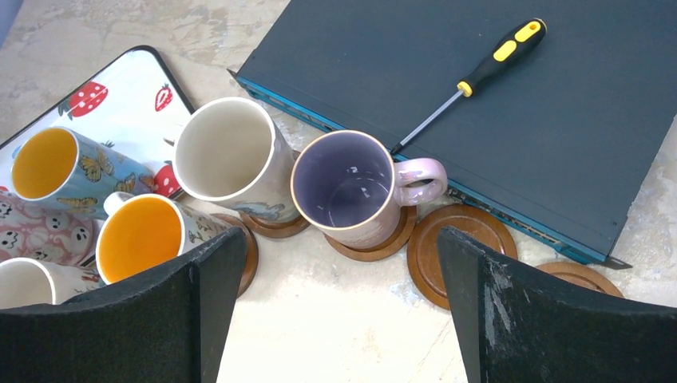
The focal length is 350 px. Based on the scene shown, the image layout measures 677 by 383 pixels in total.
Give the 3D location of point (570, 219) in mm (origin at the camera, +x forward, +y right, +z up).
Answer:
(312, 205, -20)

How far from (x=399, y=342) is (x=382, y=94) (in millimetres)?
265

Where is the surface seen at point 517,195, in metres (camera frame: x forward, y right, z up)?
(0.327, 0.163, 0.001)

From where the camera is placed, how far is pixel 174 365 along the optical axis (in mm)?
87

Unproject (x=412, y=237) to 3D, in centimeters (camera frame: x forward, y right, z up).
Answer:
(36.9, 7.1, -4.3)

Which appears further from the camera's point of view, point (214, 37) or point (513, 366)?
point (214, 37)

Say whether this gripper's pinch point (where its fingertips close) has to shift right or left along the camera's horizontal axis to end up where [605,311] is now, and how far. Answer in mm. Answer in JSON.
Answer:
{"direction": "right", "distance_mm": 44}

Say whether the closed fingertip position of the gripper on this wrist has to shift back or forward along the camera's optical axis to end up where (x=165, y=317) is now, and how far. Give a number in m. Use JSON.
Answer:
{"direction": "back", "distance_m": 0.067}

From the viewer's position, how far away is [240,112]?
305mm

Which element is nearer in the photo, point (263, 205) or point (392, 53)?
point (263, 205)

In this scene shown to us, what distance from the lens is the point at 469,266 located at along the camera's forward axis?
4.46 inches

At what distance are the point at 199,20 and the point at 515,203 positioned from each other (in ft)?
1.710

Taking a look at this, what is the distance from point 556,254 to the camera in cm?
34.5

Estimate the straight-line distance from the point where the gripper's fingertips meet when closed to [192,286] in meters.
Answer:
0.068

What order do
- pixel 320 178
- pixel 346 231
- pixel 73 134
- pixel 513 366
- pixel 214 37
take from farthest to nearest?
1. pixel 214 37
2. pixel 73 134
3. pixel 320 178
4. pixel 346 231
5. pixel 513 366

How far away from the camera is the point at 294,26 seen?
0.437m

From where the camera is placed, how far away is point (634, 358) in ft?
0.174

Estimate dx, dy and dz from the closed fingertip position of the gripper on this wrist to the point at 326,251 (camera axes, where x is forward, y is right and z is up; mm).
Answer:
(243, -19, -46)

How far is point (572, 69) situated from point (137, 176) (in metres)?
0.506

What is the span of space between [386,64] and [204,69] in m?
0.278

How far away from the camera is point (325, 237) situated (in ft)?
1.282

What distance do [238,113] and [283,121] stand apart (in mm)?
149

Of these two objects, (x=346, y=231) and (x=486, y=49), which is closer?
(x=346, y=231)

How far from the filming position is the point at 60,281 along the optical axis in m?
0.287

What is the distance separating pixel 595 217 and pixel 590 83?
0.137 m

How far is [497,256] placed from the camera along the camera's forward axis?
0.106 meters

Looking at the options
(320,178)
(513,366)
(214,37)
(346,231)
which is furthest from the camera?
(214,37)
